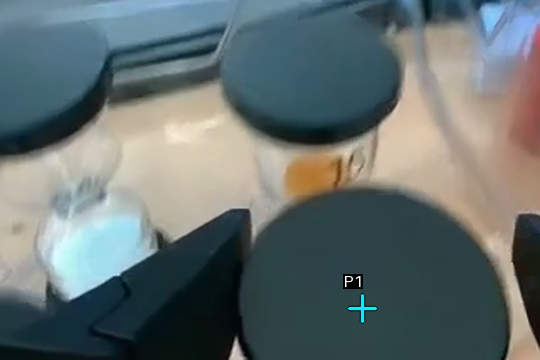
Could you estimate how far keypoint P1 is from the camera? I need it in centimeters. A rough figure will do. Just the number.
9
